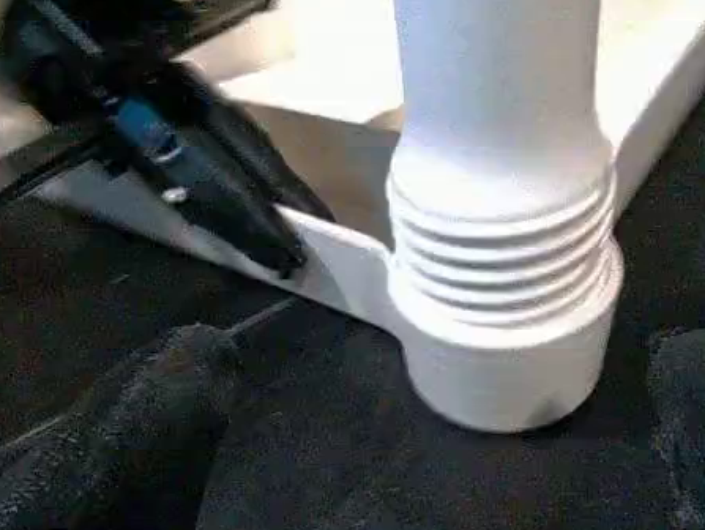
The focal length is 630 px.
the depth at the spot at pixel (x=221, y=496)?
Around 16.8 cm
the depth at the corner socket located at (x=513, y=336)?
Around 14.1 cm
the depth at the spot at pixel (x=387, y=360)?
Around 19.5 cm
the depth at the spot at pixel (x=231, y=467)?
Around 17.5 cm
